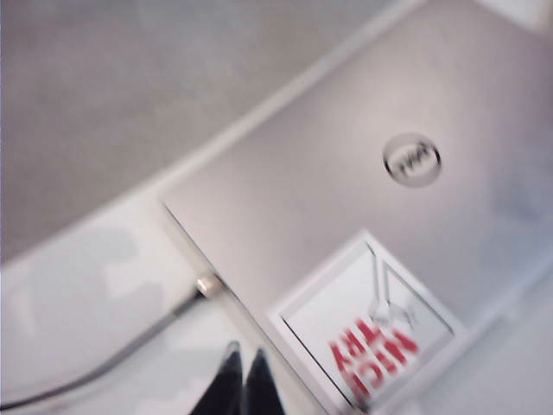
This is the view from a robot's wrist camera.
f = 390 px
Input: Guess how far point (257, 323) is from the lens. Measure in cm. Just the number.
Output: 27.7
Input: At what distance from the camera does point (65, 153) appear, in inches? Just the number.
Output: 48.9
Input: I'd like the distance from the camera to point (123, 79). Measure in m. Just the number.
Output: 1.337
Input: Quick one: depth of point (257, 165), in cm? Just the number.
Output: 30.9
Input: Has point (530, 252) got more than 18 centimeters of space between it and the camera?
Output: Yes.
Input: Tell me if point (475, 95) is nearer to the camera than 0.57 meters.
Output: Yes.
